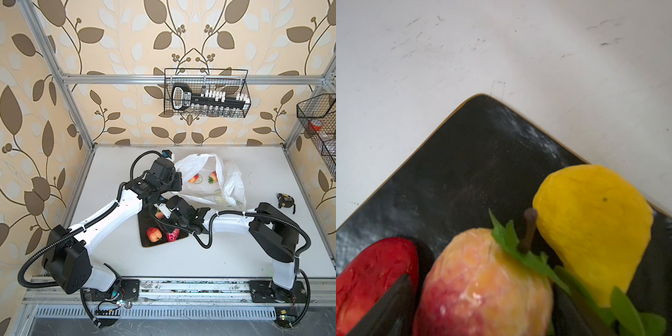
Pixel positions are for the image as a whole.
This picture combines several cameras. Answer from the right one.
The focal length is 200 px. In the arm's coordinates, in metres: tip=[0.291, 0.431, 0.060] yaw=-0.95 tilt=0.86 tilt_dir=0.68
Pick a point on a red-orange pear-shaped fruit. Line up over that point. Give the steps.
Red-orange pear-shaped fruit: pixel (482, 299)
Spot straight below the gripper: (478, 284)
Gap right in the image ≈ 0.003 m
Gap up in the image ≈ -0.002 m
Image right, in the arm's axes = (cos(yaw), sin(yaw)) = (cos(-0.95), sin(-0.95)) = (0.582, -0.813)
Image up, in the arm's axes = (-sin(yaw), cos(yaw)) = (0.813, 0.582)
Move = gap right · image right + gap up · image up = 0.003 · (0.582, -0.813) + (-0.002) · (0.813, 0.582) = (0.000, -0.004) m
Target = tip + move = (0.291, 0.431) + (0.000, -0.004) = (0.291, 0.427) m
Length of the move = √(0.000² + (-0.004)²) = 0.004 m
Already lined up (within 0.02 m)? 0.004 < 0.02, so yes
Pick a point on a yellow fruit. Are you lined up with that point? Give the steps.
Yellow fruit: pixel (596, 226)
Spot straight below the gripper: (478, 284)
Gap right in the image ≈ 0.054 m
Gap up in the image ≈ 0.023 m
Image right, in the arm's axes = (cos(yaw), sin(yaw)) = (cos(-0.95), sin(-0.95)) = (0.582, -0.813)
Image up, in the arm's axes = (-sin(yaw), cos(yaw)) = (0.813, 0.582)
Move = gap right · image right + gap up · image up = 0.054 · (0.582, -0.813) + 0.023 · (0.813, 0.582) = (0.050, -0.031) m
Target = tip + move = (0.291, 0.431) + (0.050, -0.031) = (0.341, 0.400) m
Length of the move = √(0.050² + (-0.031)²) = 0.059 m
Lined up (within 0.02 m)? 0.059 ≥ 0.02, so no
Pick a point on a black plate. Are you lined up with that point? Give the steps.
Black plate: pixel (467, 171)
Spot straight below the gripper: (478, 284)
Gap right in the image ≈ -0.011 m
Gap up in the image ≈ 0.068 m
Image right, in the arm's axes = (cos(yaw), sin(yaw)) = (cos(-0.95), sin(-0.95)) = (0.582, -0.813)
Image up, in the arm's axes = (-sin(yaw), cos(yaw)) = (0.813, 0.582)
Move = gap right · image right + gap up · image up = -0.011 · (0.582, -0.813) + 0.068 · (0.813, 0.582) = (0.049, 0.049) m
Target = tip + move = (0.291, 0.431) + (0.049, 0.049) = (0.340, 0.480) m
Length of the move = √(0.049² + 0.049²) = 0.069 m
Lined up (within 0.02 m)? 0.069 ≥ 0.02, so no
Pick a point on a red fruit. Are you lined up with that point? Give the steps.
Red fruit: pixel (364, 287)
Spot straight below the gripper: (478, 284)
Gap right in the image ≈ -0.061 m
Gap up in the image ≈ -0.002 m
Image right, in the arm's axes = (cos(yaw), sin(yaw)) = (cos(-0.95), sin(-0.95)) = (0.582, -0.813)
Image up, in the arm's axes = (-sin(yaw), cos(yaw)) = (0.813, 0.582)
Move = gap right · image right + gap up · image up = -0.061 · (0.582, -0.813) + (-0.002) · (0.813, 0.582) = (-0.037, 0.048) m
Target = tip + move = (0.291, 0.431) + (-0.037, 0.048) = (0.254, 0.479) m
Length of the move = √((-0.037)² + 0.048²) = 0.061 m
Lined up (within 0.02 m)? 0.061 ≥ 0.02, so no
